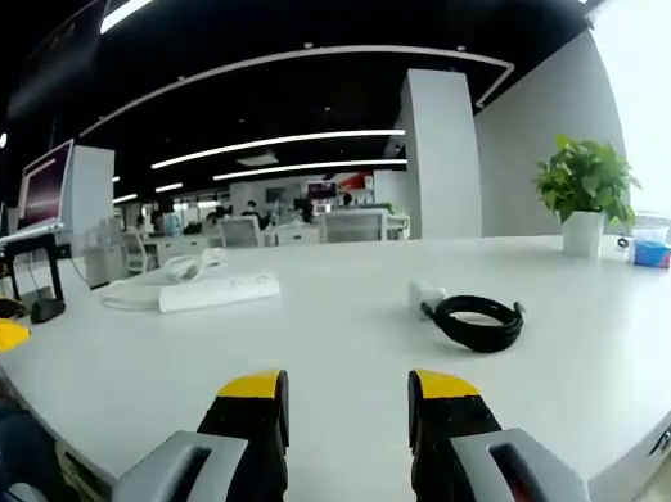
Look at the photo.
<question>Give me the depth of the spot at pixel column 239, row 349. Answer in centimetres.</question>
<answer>Maybe 25.6 cm.</answer>
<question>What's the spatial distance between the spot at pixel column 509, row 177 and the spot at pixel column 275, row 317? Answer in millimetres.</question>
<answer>About 3549 mm apart.</answer>
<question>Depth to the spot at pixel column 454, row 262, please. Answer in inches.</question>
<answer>Maybe 23.9 in.</answer>
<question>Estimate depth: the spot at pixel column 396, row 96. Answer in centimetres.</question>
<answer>Roughly 334.8 cm from the viewpoint.</answer>
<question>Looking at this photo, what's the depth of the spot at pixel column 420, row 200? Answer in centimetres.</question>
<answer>Approximately 288.9 cm.</answer>
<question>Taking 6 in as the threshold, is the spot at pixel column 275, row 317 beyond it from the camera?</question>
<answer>yes</answer>
